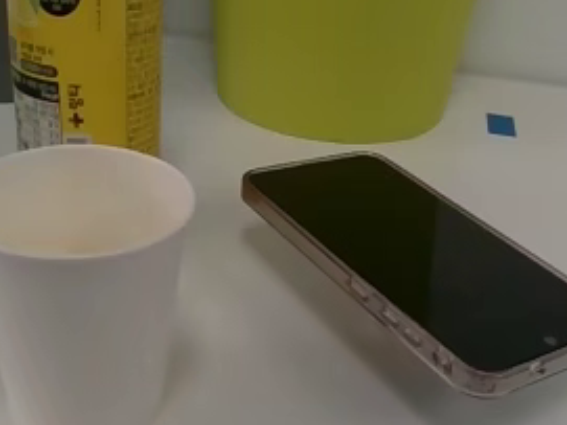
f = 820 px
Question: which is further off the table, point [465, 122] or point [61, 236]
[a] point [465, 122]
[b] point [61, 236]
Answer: [b]

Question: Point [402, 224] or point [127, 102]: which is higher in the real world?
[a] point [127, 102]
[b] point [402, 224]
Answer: [a]

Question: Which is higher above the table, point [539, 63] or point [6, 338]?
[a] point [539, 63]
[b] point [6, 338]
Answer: [b]

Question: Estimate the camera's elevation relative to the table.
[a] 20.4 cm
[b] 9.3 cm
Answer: [a]

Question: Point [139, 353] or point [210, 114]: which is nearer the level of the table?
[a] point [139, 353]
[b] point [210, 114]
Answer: [b]

